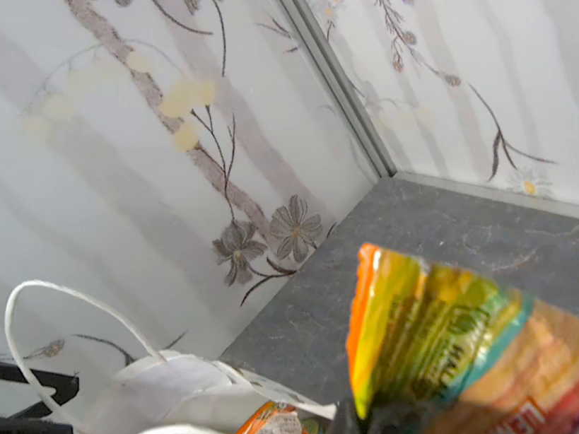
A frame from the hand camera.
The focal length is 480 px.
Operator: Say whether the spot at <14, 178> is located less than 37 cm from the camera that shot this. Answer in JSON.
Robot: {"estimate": false}
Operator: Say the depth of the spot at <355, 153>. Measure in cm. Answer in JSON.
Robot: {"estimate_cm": 90}
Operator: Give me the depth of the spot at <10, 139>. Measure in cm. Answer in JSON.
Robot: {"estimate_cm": 66}
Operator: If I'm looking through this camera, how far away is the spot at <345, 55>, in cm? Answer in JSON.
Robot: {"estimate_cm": 79}
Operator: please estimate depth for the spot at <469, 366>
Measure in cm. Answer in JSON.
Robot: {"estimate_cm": 10}
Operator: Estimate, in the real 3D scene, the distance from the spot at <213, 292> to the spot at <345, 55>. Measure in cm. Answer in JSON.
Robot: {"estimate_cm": 43}
